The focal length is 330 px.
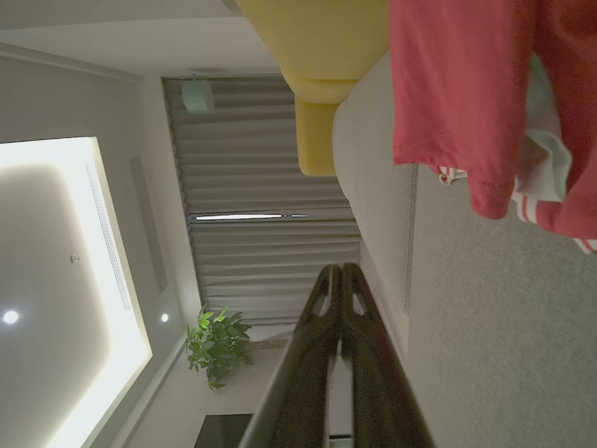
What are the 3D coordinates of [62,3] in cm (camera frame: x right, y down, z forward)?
(-109.3, -102.5, 166.7)

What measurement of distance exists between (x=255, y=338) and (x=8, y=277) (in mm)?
2417

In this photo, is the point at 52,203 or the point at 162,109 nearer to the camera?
the point at 52,203

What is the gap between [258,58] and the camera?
264.1cm

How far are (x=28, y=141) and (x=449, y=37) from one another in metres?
2.853

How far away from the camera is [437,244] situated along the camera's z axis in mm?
289

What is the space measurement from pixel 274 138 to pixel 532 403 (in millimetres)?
3653

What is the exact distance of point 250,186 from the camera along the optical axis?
3815 mm

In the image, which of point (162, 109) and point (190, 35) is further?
point (162, 109)

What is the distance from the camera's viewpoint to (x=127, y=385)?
3.061 meters

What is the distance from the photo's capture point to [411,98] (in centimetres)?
20.4

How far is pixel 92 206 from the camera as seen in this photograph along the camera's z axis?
3020 millimetres

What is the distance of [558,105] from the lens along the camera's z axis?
125 millimetres

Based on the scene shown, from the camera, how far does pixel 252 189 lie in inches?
150.51

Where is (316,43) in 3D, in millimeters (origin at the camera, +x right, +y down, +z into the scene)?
(46, -432, 817)

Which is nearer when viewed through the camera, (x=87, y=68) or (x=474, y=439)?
(x=474, y=439)

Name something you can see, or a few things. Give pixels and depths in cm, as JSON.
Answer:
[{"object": "garment", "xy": [510, 95], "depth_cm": 11.6}]

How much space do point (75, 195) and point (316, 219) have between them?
88.63 inches
